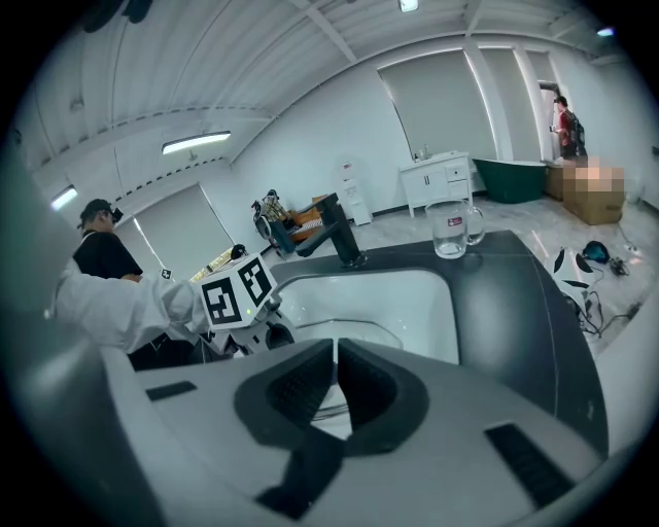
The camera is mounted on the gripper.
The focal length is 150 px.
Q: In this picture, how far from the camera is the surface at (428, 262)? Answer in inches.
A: about 11.4 inches
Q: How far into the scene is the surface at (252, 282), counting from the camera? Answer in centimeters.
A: about 18.0 centimeters
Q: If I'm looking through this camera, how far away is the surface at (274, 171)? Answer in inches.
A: about 121.7 inches
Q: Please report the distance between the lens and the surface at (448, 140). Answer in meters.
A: about 1.770 meters
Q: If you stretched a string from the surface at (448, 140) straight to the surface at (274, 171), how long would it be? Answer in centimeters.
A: about 346.5 centimeters
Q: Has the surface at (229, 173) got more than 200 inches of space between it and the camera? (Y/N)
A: N
